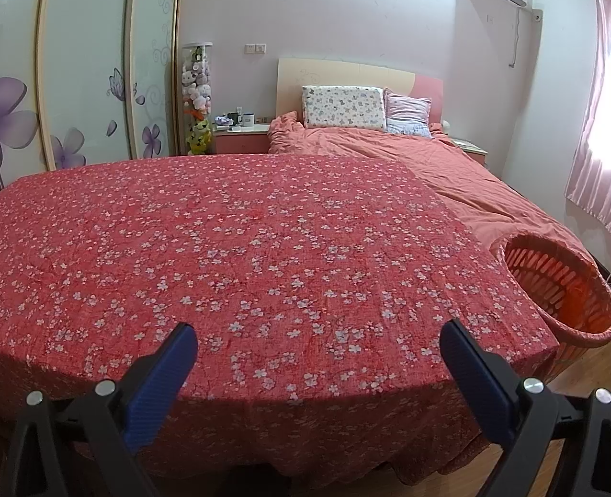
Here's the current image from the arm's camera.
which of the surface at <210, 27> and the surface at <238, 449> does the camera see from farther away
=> the surface at <210, 27>
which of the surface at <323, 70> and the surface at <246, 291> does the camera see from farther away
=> the surface at <323, 70>
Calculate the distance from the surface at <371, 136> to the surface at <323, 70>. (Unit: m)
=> 0.70 m
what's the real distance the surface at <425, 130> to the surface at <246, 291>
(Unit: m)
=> 2.33 m
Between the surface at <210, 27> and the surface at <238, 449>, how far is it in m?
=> 2.57 m
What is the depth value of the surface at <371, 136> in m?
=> 1.94 m
